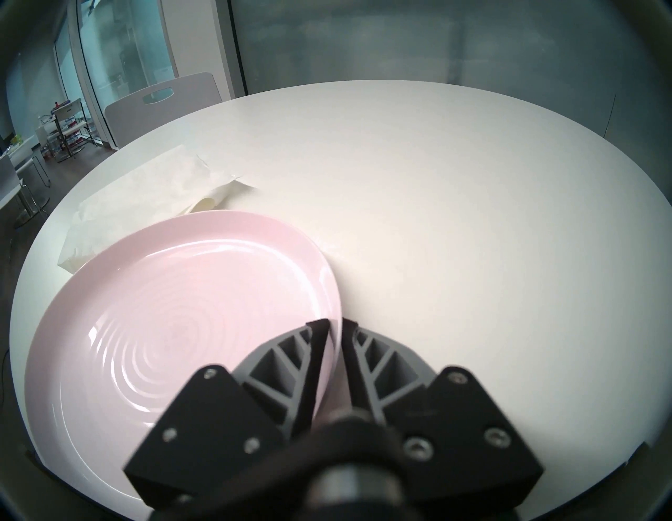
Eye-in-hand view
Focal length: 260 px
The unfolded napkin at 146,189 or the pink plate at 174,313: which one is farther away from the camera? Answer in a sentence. Seen from the camera, of the unfolded napkin at 146,189 and the pink plate at 174,313 the further one is the unfolded napkin.
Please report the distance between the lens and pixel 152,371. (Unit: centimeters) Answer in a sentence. The z-distance from the camera to pixel 152,371 is 12.3 cm.
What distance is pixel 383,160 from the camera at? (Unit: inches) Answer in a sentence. The camera is separated from pixel 383,160 by 10.7 in.
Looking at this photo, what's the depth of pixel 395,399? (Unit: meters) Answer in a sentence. Pixel 395,399 sits 0.068 m from the camera.
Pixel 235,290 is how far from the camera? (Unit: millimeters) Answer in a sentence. From where the picture was taken, pixel 235,290 is about 158 mm away.
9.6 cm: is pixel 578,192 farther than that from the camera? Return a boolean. true
